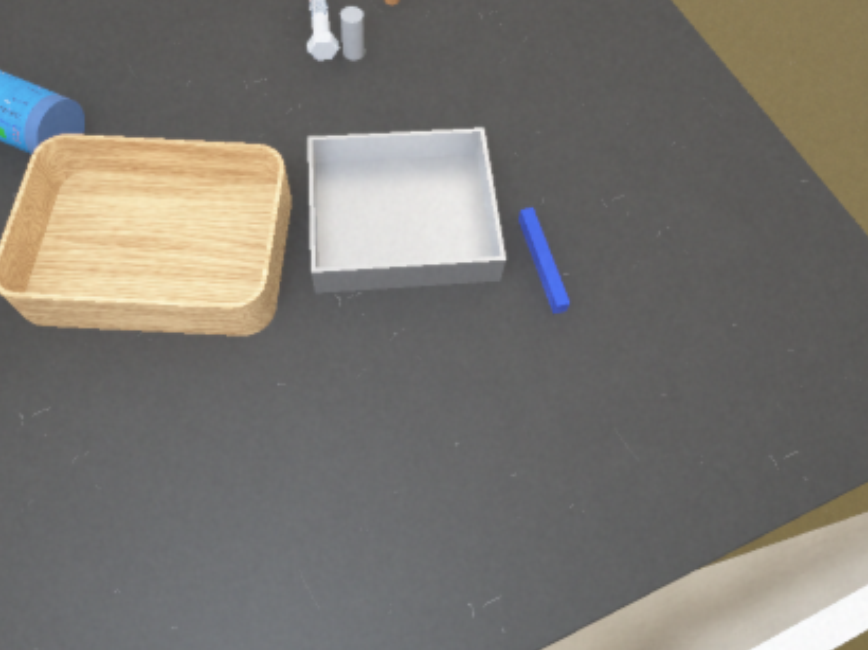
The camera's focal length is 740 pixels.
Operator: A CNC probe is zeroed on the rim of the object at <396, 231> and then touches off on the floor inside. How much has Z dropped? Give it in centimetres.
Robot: 4
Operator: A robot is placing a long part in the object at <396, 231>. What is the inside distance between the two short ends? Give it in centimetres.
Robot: 17
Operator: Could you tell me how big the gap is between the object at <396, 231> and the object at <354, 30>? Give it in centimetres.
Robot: 14
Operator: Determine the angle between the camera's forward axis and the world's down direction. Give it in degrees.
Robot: 25
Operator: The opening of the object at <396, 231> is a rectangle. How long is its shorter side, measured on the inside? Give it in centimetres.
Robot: 15
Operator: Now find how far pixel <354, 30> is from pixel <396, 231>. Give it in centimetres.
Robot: 25
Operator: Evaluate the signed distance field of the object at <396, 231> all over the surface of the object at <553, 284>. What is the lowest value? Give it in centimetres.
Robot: 3
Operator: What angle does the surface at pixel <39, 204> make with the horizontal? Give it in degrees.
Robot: 90
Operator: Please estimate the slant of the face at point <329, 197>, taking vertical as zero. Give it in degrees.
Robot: 89
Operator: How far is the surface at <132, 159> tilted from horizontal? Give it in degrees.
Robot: 90
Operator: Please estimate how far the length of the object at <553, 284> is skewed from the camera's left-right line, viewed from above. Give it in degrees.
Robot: 75
